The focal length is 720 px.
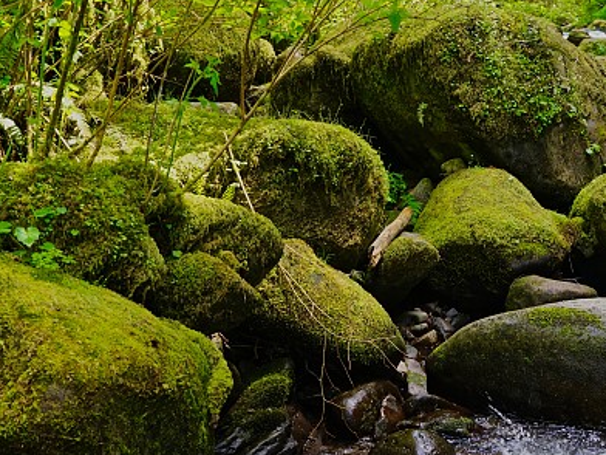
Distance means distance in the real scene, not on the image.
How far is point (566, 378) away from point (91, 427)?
3.39m

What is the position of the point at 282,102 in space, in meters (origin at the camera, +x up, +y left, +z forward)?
(1.36, 0.22, 8.02)

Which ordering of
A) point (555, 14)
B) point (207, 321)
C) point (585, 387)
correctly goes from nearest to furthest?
1. point (207, 321)
2. point (585, 387)
3. point (555, 14)

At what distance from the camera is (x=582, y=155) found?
760 cm

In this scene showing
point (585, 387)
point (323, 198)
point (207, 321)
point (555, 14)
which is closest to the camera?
point (207, 321)

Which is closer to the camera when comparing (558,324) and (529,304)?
(558,324)

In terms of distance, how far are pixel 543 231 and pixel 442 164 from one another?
1633 mm

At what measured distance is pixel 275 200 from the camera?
5.57 meters

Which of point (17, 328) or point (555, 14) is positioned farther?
point (555, 14)

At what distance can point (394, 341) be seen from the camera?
5.21m

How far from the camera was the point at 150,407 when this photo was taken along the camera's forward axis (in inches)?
110

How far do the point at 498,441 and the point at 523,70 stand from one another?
434 cm

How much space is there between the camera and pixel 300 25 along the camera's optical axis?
5.70 metres

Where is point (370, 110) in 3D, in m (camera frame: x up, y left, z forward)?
(1.30, -0.76, 8.06)

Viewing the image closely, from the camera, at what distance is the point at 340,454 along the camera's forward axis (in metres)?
4.48

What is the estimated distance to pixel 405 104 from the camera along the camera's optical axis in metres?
7.75

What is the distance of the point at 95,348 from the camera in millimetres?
2750

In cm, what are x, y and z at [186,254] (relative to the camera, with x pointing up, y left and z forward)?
(-15, 64, 403)

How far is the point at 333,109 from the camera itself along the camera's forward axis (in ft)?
26.8

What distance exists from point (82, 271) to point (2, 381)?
97 cm

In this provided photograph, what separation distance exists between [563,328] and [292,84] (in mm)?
4340

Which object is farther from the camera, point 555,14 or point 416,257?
point 555,14

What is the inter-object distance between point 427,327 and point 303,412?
1.84 m
